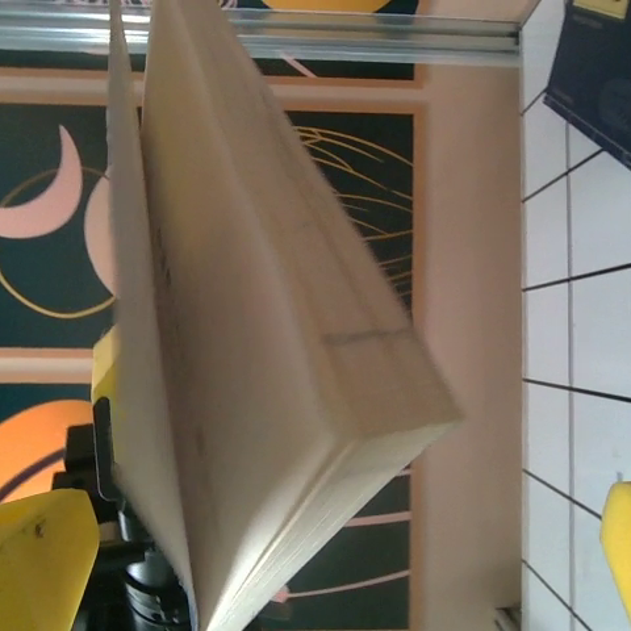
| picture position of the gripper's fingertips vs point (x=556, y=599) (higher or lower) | higher |
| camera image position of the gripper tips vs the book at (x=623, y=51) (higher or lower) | lower |
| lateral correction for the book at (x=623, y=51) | right |
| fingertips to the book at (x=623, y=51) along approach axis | 0.360m |
